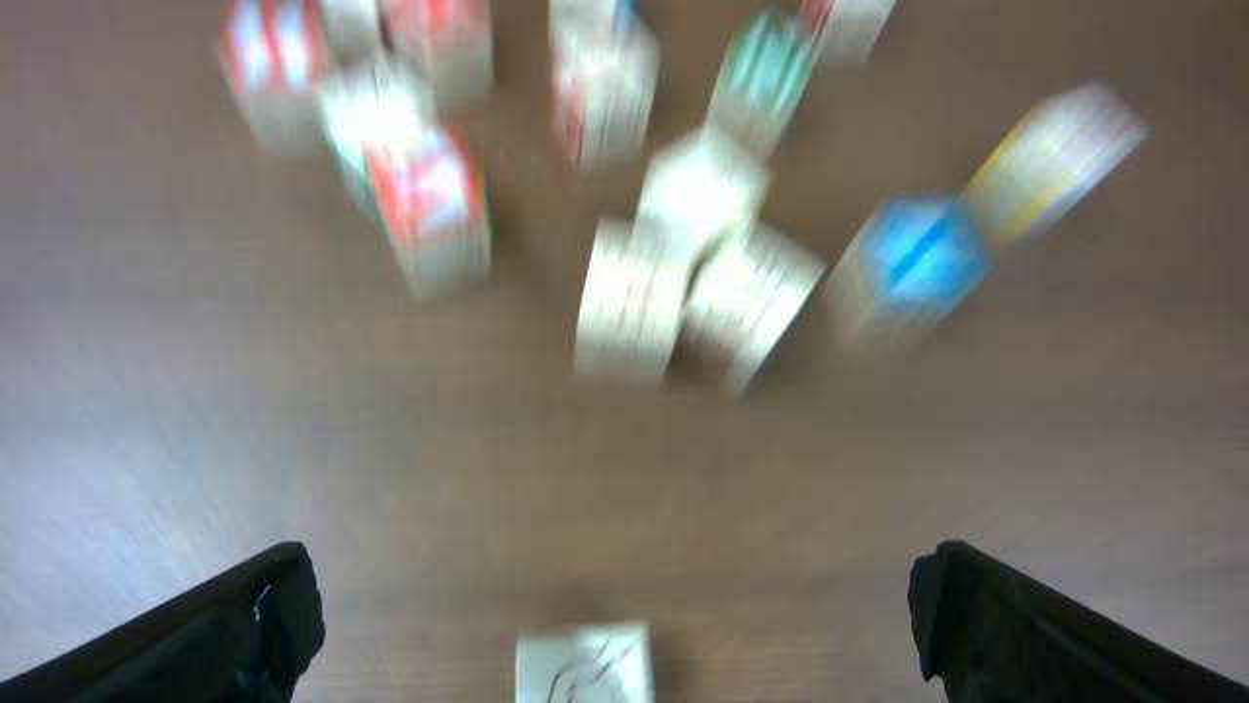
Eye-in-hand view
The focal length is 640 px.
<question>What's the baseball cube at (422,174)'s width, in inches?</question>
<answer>About 1.3 in.</answer>
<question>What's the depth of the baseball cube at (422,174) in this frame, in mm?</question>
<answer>About 199 mm.</answer>
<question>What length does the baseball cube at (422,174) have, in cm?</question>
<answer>About 4.7 cm.</answer>
